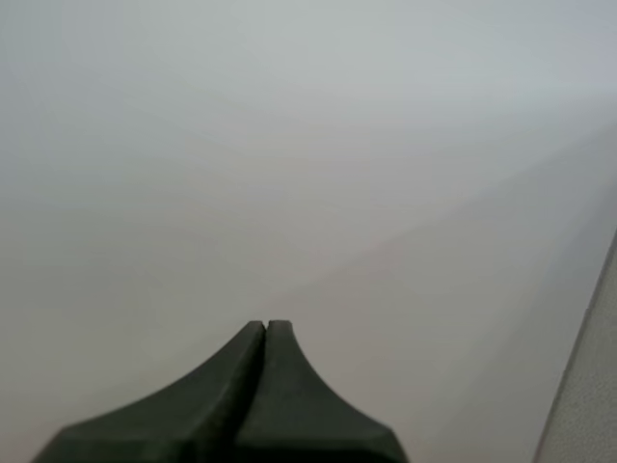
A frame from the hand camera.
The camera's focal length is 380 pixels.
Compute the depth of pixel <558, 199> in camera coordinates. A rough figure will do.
45cm.
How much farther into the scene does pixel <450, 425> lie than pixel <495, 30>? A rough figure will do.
12cm.
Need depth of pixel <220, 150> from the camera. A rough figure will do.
41cm.
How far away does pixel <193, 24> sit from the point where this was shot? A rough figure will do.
38cm.
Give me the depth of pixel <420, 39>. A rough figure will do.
39cm.
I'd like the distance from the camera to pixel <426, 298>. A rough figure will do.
47cm.
